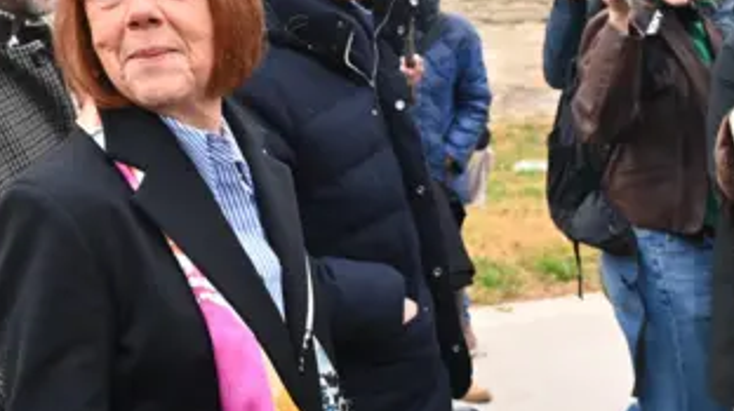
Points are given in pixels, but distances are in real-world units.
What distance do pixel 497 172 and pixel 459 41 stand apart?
532 cm

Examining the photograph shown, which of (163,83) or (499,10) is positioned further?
(499,10)

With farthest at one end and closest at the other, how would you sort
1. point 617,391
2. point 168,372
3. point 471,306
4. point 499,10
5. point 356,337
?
point 499,10
point 471,306
point 617,391
point 356,337
point 168,372

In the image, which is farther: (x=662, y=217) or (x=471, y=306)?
(x=471, y=306)

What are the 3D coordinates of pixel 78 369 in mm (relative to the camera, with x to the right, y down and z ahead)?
(-357, 204, 1834)

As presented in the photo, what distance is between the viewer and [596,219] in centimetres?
409

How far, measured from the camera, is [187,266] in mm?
1916

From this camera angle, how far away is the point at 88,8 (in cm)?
199

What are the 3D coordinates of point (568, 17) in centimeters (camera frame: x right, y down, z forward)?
(63, -59, 476)

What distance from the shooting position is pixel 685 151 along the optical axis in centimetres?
390

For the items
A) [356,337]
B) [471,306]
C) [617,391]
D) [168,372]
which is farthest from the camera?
[471,306]

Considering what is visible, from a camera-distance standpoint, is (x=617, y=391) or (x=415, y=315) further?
(x=617, y=391)

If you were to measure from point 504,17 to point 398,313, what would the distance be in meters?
13.1

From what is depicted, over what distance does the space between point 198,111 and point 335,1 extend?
0.89 metres

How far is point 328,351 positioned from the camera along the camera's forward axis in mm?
2202

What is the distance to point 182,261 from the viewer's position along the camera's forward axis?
1.91 metres

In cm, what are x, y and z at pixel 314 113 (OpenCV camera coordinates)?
(-10, -17, 271)

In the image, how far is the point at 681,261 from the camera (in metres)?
3.85

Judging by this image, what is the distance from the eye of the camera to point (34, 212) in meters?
1.85

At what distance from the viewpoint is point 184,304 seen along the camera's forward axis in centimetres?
190

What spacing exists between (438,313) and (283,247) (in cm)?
96

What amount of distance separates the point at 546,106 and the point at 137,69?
1327 centimetres

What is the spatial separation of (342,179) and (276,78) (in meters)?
0.22
